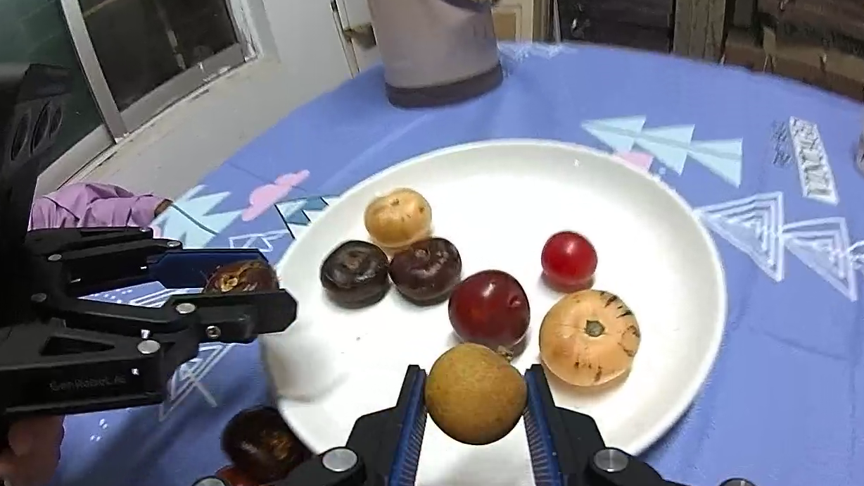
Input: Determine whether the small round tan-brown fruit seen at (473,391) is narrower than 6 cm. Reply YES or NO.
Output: YES
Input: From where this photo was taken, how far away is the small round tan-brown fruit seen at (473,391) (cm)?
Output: The small round tan-brown fruit seen at (473,391) appears at a camera distance of 11 cm.
